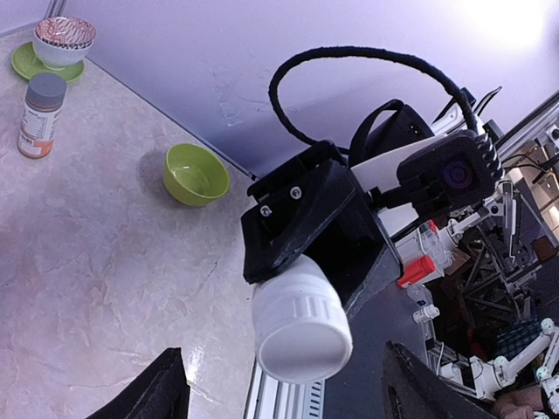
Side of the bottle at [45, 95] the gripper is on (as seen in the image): right
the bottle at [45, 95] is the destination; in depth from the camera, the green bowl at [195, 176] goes closer
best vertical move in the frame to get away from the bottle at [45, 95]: down
